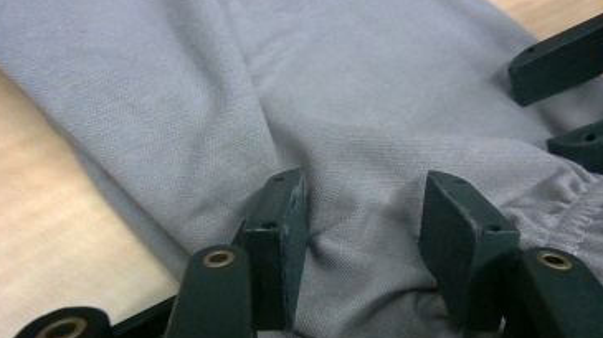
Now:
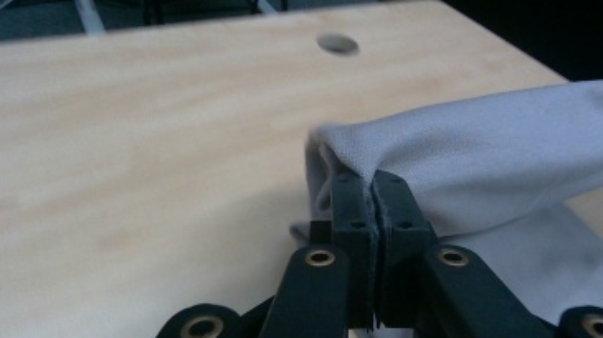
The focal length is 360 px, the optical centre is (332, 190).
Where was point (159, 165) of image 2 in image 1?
out of view
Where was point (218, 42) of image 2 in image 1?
out of view
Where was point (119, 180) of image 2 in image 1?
out of view
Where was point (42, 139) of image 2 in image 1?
out of view
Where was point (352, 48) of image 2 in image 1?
out of view
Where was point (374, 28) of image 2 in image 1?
out of view
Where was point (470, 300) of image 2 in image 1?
on the gripper
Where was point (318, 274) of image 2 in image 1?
on the gripper
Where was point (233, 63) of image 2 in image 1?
out of view
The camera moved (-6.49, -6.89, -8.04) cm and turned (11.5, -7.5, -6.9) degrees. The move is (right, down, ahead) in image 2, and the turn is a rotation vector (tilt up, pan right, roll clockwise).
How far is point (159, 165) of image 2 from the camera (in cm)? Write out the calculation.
Same point in image 1: out of view, so can't triangulate
Depth ≈ 25.7 cm
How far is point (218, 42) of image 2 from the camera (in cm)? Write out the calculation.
Same point in image 1: out of view, so can't triangulate
Depth ≈ 38.2 cm
